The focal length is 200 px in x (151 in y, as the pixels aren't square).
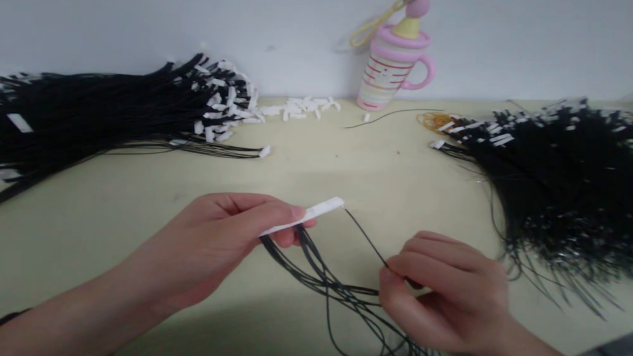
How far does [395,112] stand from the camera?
1.513 ft

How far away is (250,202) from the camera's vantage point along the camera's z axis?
0.143 meters

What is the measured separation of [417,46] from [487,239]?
410mm

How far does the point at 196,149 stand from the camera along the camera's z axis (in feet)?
1.010

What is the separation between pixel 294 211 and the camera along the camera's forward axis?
0.416 ft

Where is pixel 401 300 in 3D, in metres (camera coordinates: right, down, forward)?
(0.048, 0.093, 0.111)

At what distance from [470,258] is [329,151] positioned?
27.2 cm

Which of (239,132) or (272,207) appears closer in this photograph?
(272,207)

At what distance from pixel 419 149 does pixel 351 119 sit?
6.27 inches

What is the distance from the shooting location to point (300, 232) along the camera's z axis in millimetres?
133

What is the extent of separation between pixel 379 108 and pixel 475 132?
21.2 cm

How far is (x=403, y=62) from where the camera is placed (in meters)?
0.339

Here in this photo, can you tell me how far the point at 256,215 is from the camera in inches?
4.50

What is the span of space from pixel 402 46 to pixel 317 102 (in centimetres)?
19.3

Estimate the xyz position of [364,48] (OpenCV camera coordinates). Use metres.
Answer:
(0.091, -0.330, 0.380)

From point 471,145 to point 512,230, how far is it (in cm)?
21.7

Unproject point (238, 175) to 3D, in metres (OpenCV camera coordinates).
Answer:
(-0.113, -0.005, 0.295)

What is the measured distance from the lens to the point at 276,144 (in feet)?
1.143

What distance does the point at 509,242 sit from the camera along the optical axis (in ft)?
0.859
